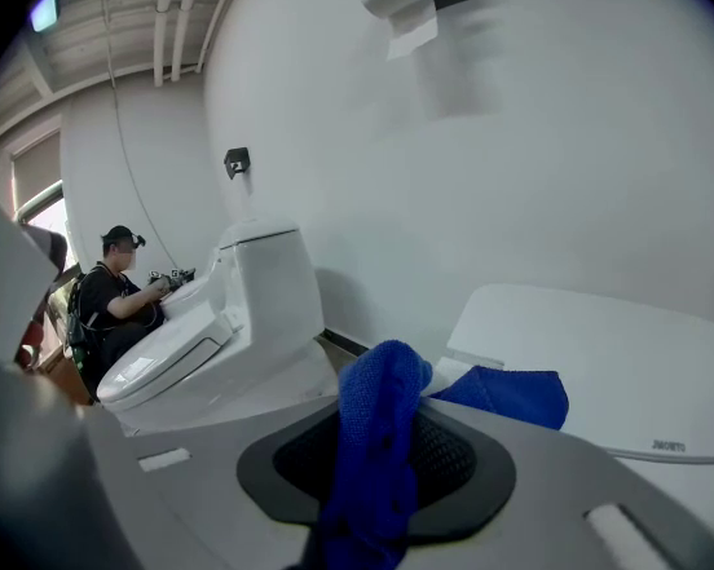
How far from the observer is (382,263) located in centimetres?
54.4

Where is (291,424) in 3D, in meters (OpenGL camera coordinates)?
(-0.028, -0.057, -0.068)

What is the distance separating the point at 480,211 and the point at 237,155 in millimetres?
1228

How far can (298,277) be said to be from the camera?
0.507 metres

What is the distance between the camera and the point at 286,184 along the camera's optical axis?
744mm

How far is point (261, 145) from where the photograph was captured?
78.3 centimetres

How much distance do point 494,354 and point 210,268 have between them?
1.581 meters

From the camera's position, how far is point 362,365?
0.281 ft

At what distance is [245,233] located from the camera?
43.3cm

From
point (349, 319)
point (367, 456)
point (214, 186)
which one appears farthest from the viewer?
point (214, 186)

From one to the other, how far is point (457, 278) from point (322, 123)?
0.576 meters

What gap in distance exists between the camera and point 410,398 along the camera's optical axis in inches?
3.01

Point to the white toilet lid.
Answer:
(612, 349)

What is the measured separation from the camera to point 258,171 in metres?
0.895

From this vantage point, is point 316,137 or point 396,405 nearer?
point 396,405

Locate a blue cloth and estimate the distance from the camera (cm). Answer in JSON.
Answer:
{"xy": [377, 415], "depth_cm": 7.3}

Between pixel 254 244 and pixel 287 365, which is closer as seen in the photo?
pixel 254 244

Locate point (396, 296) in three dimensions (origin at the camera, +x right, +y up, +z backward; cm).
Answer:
(11.4, -3.4, -55.5)

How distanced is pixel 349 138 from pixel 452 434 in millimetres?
594

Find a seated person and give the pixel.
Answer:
(115, 291)
